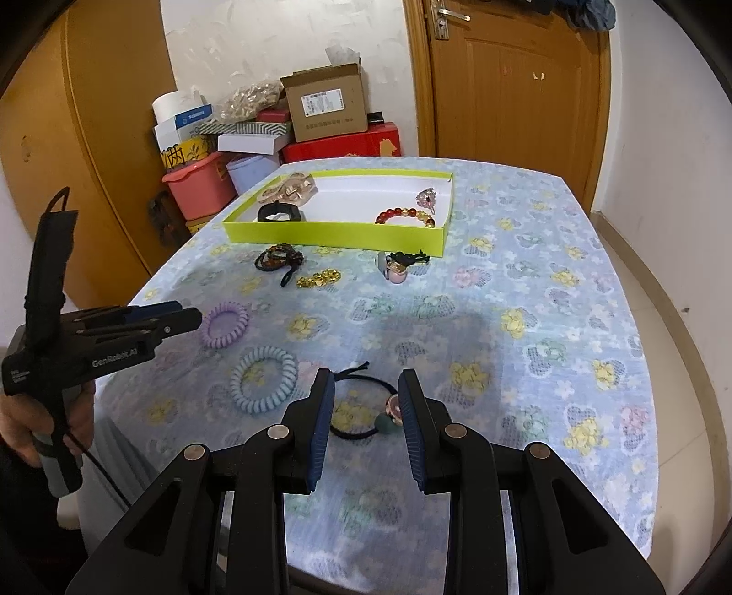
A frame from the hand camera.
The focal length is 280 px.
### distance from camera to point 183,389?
Maybe 193 millimetres.

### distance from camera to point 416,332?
Maybe 206 millimetres.

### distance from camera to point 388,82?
Maybe 777 millimetres.

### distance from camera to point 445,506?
Maybe 121 millimetres.

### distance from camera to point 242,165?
Maybe 764 millimetres.

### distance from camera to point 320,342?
Maybe 212 millimetres.

